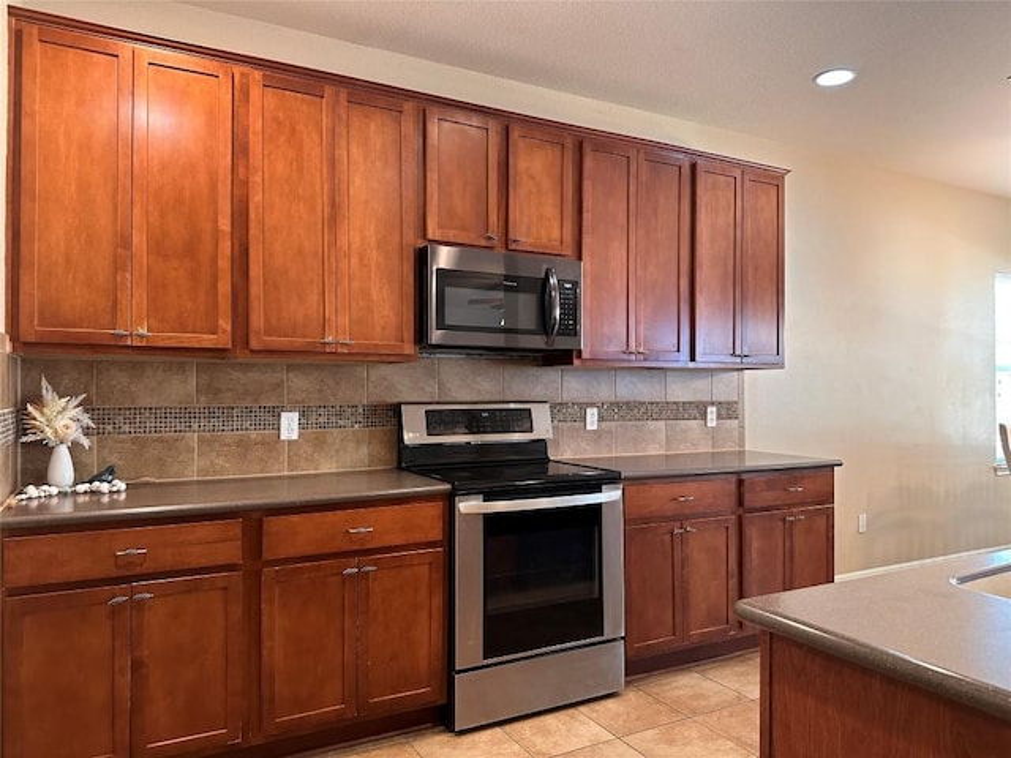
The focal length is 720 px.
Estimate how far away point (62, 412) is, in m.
2.396
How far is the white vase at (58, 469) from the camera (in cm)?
239.5
